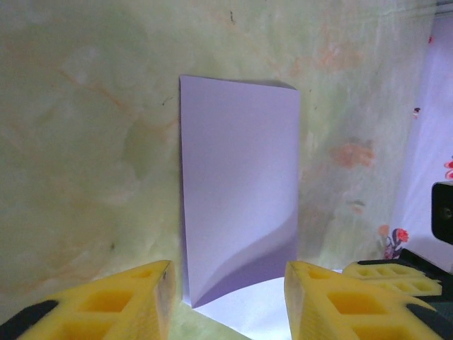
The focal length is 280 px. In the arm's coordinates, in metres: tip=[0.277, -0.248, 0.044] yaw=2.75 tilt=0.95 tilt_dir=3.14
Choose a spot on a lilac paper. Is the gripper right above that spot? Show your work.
Lilac paper: at (239, 127)
Going straight down, the gripper lands at: (168, 232)
Gap right in the picture ≈ 0.044 m
Gap up in the picture ≈ 0.042 m
Picture right, in the arm's axes = (cos(yaw), sin(yaw)) = (cos(2.75), sin(2.75)) = (-0.924, 0.382)
Picture up, in the arm's axes = (-sin(yaw), cos(yaw)) = (-0.382, -0.924)
Move = gap right × picture right + gap up × picture up = 0.044 × (-0.924, 0.382) + 0.042 × (-0.382, -0.924) = (-0.057, -0.022) m
Target = tip + move = (0.277, -0.248) + (-0.057, -0.022) = (0.220, -0.270) m
Distance to move = √((-0.057)² + (-0.022)²) = 0.061 m
Lined up (within 0.02 m)? 0.061 ≥ 0.02, so no
